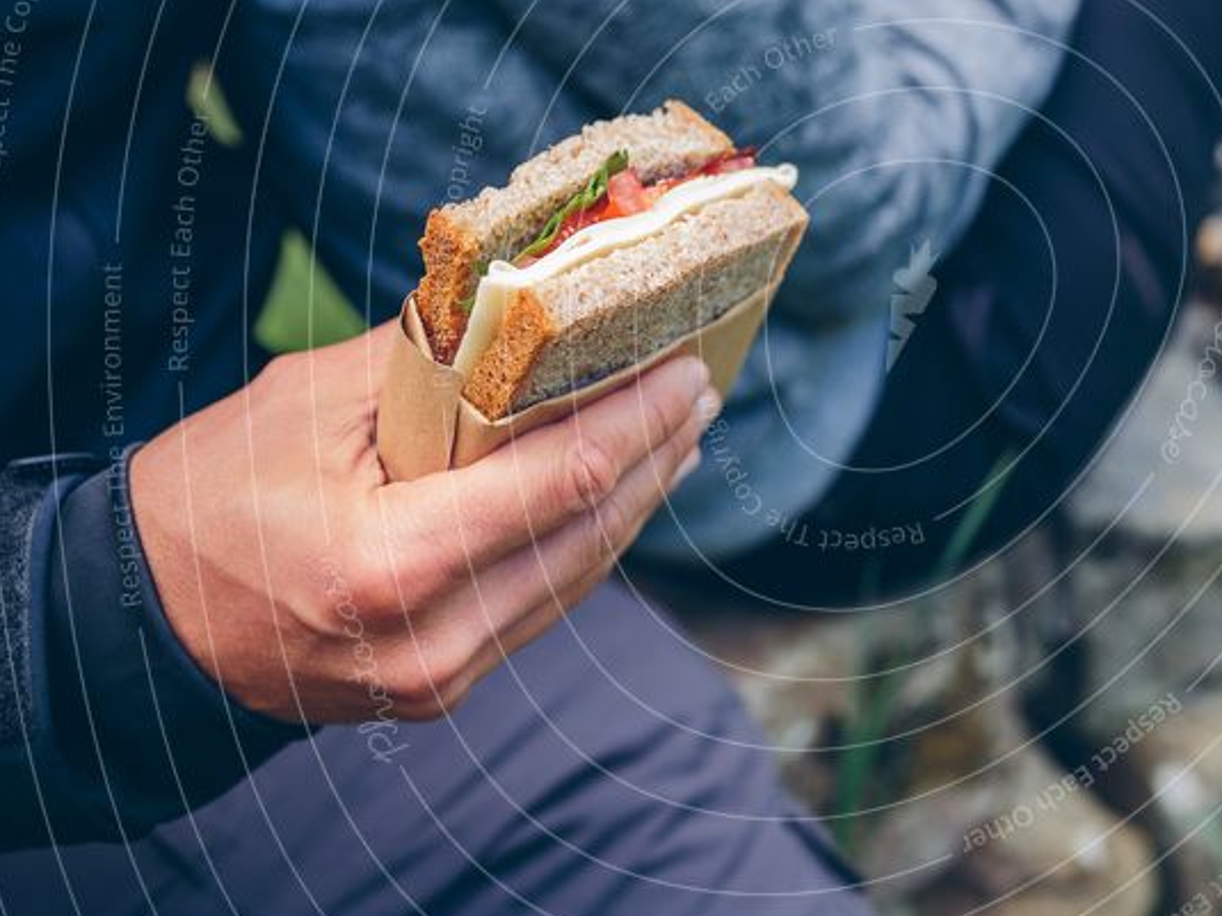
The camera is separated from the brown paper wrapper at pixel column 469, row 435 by 62.0cm.
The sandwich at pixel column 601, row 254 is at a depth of 60.9cm.
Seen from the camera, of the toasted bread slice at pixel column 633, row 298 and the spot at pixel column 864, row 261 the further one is the spot at pixel column 864, row 261.
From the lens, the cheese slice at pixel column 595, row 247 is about 60.7cm away.
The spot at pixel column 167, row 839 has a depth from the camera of 70.6cm.
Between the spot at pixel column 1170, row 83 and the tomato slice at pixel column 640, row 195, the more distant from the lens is the spot at pixel column 1170, row 83.
